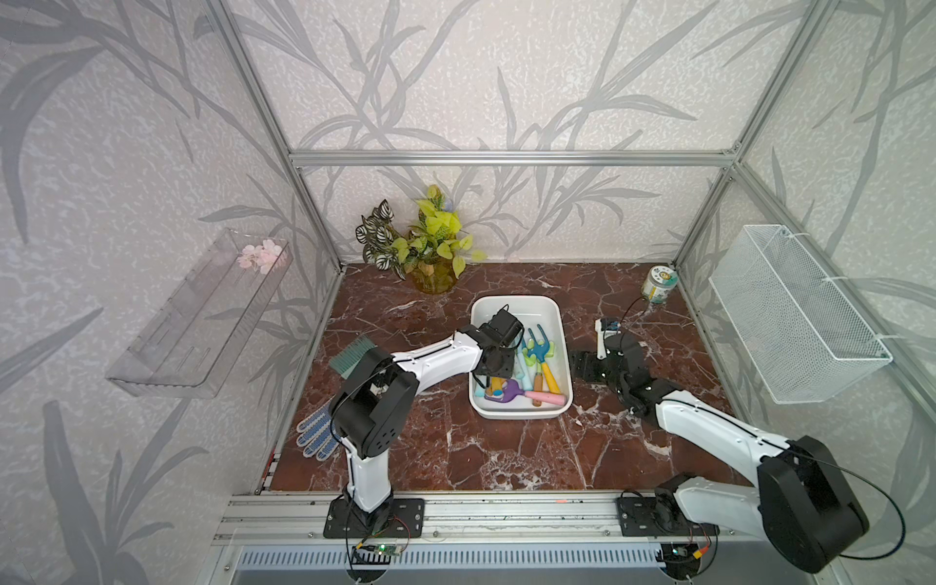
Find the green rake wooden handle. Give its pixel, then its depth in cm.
(531, 358), 97.1 cm
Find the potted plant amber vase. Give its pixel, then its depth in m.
(430, 255), 1.015 m
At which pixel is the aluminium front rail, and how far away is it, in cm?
(243, 517), 76.3 cm
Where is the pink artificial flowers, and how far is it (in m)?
(262, 258), 0.782 m
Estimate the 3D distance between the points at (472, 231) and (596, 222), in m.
0.402
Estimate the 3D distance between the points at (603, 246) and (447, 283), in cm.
54.5
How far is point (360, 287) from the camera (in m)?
1.164
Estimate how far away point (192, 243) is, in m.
0.687
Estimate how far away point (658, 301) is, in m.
1.118
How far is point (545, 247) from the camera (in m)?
1.230
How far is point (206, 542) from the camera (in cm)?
71.3
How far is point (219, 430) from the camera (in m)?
0.751
